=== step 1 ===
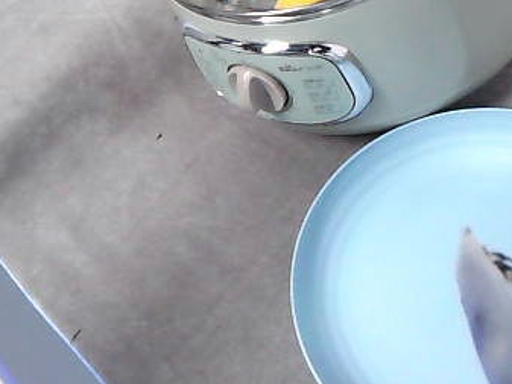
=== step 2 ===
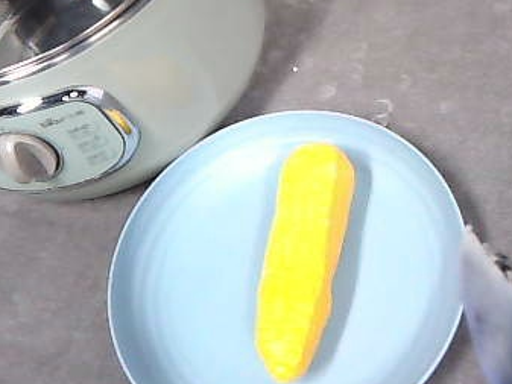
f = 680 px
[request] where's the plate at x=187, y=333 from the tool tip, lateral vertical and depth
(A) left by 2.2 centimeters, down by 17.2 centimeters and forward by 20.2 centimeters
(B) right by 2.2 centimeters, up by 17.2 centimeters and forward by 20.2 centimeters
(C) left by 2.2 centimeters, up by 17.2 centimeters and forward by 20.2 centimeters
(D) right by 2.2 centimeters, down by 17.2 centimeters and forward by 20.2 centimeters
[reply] A
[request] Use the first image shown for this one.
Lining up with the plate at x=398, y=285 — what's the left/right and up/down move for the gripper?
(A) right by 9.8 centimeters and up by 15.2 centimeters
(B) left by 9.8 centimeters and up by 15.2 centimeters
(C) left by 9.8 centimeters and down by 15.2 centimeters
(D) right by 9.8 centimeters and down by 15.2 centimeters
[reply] D
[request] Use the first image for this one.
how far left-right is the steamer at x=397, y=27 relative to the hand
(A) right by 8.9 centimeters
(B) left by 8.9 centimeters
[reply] A
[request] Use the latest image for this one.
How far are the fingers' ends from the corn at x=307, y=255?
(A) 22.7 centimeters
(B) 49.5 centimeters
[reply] A
